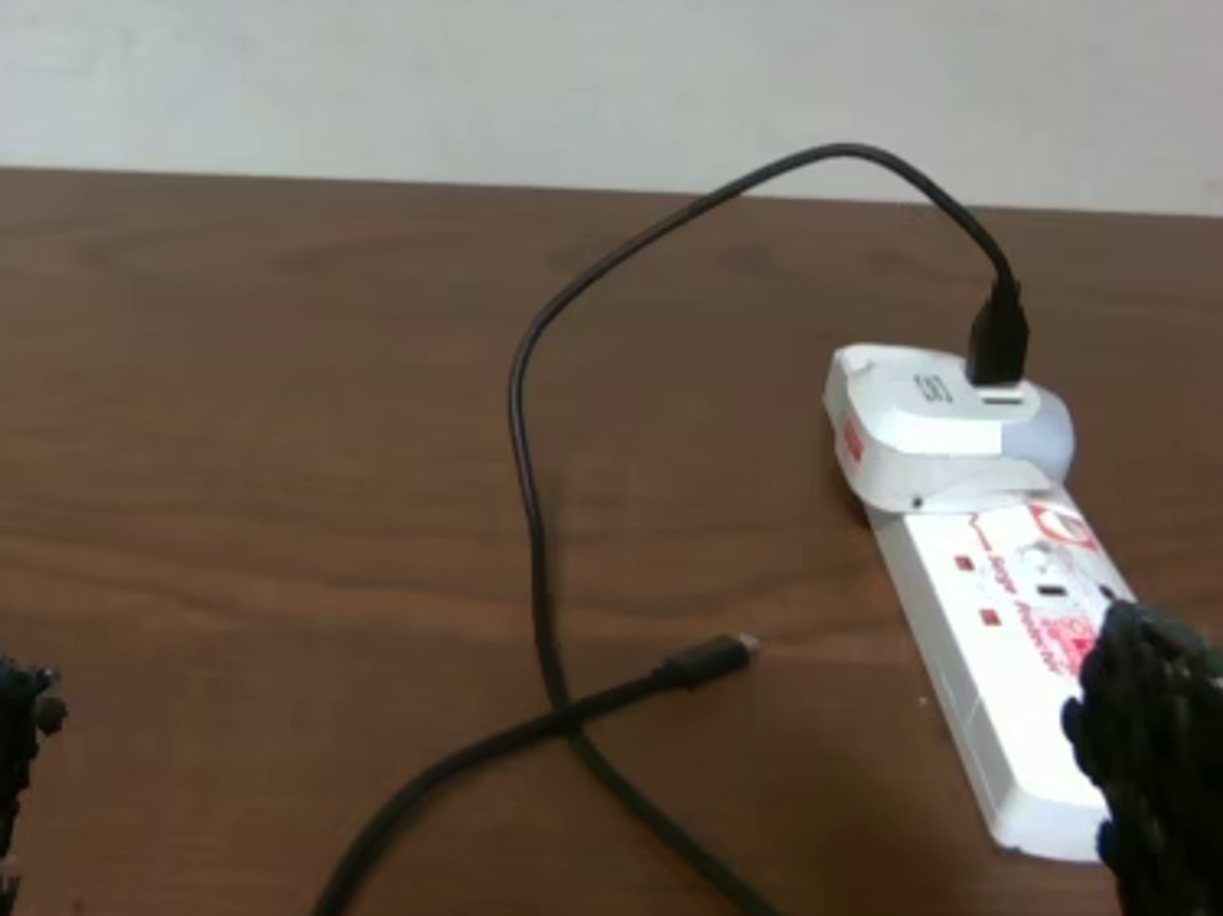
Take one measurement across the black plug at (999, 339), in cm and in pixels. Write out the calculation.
Physical size ≈ 3.5 cm
Endpoints: (994, 384), (1006, 278)
Apparent size = sqrt((1006 - 994)^2 + (384 - 278)^2) = 107 px
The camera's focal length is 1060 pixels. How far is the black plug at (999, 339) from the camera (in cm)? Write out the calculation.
Distance = focal length * physical size / apparent size = 1060 * 3.5 / 107 = 34.7 cm
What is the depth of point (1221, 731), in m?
0.076
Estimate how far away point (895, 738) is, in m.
0.288
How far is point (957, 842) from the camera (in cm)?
26.1
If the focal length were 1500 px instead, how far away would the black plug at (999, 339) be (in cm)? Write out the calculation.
Distance = focal length * physical size / apparent size = 1500 * 3.5 / 107 = 49.1 cm
